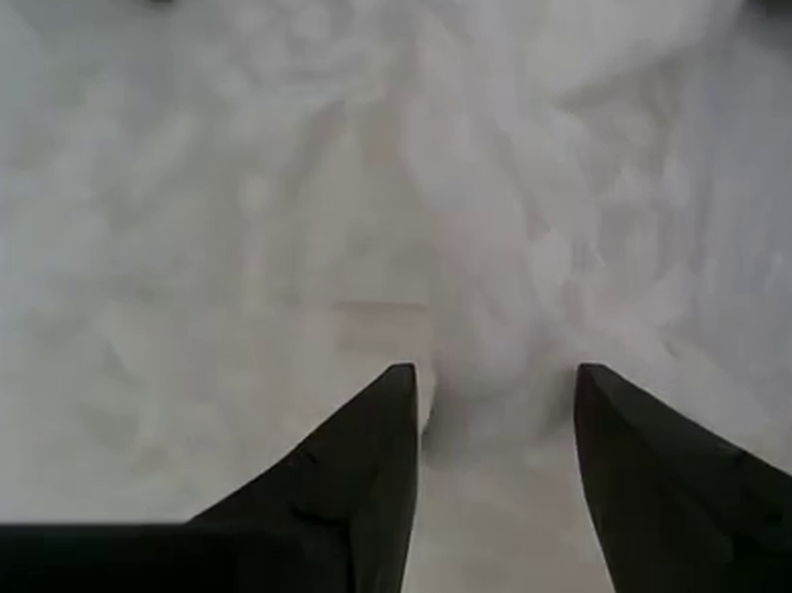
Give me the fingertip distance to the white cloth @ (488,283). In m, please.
It's 0.069 m.
